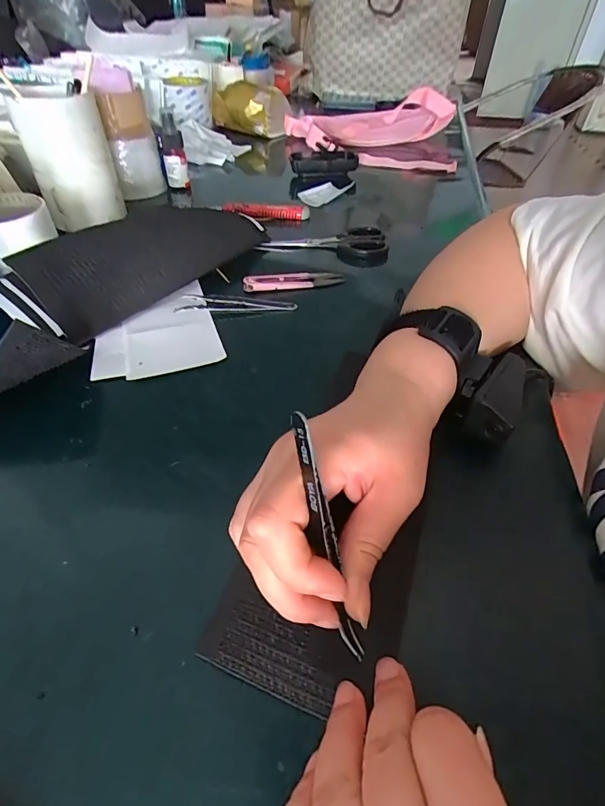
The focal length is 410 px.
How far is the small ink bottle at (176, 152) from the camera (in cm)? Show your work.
Edges: (166, 108), (180, 194)
Actual size ≈ 12.8 cm
Size in the image = √((180 − 166)² + (194 − 108)²) = 87 px
Distance from the camera = focal length × actual size / size in the image = 410 × 12.8 / 87 = 60.3 cm
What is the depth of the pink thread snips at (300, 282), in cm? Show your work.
Edges: (243, 285), (344, 278)
Actual size ≈ 10.5 cm
Size in the image = √((344 − 243)² + (285 − 278)²) = 101 px
Distance from the camera = focal length × actual size / size in the image = 410 × 10.5 / 101 = 42.6 cm
